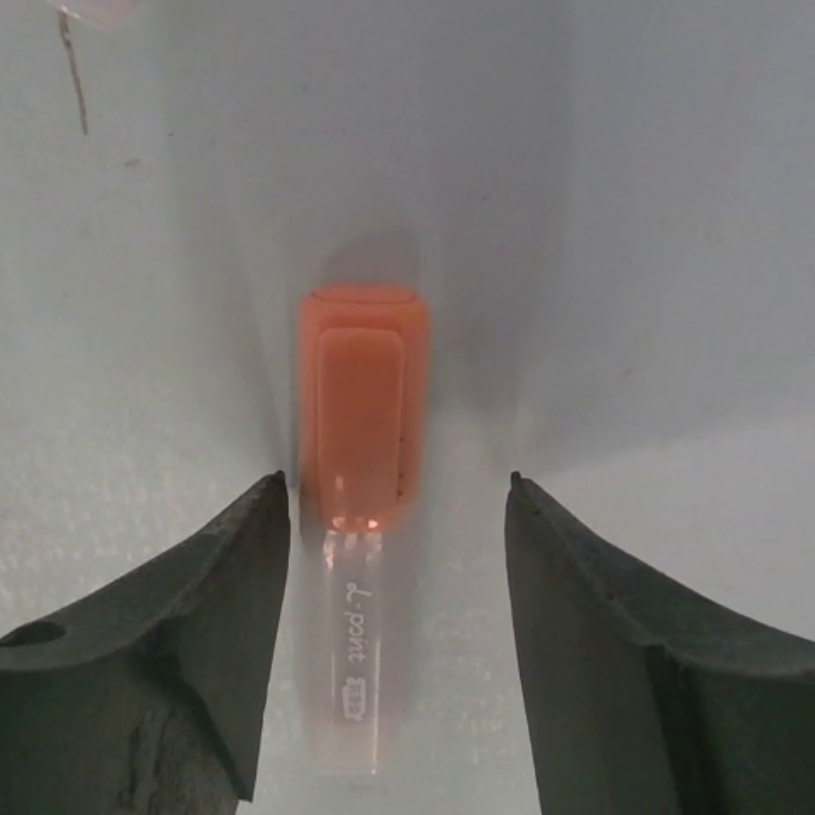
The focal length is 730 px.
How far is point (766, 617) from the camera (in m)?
0.177
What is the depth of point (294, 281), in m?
0.138
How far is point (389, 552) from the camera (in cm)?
16.4
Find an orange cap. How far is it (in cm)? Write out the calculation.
Pixel: (359, 318)
Endpoints: (359, 531), (364, 284)
Span in pixels = sqrt((364 - 359)**2 + (531 - 284)**2) = 247 px
True span ~ 4.8 cm
Depth = focal length * true span / span in pixels = 730 * 4.8 / 247 = 14.2 cm
